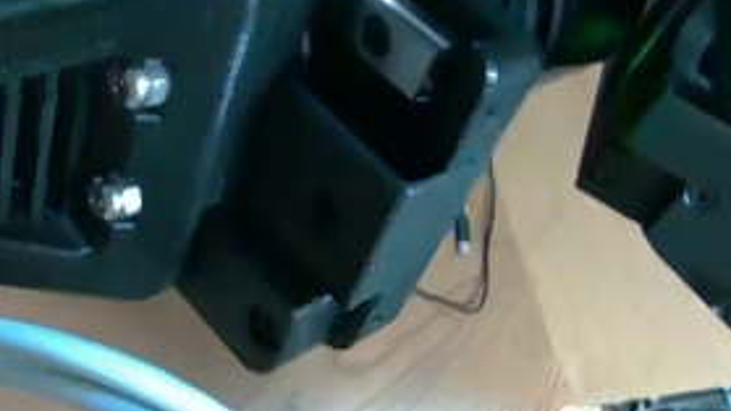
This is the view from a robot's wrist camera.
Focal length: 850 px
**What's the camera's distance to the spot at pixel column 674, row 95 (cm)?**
16.3cm

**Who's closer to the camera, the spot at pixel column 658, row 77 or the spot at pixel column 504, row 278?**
the spot at pixel column 658, row 77

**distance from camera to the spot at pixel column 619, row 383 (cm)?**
97.4cm

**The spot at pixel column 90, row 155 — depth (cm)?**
11.8cm

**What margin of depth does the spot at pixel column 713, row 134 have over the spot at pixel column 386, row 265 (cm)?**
3.4cm

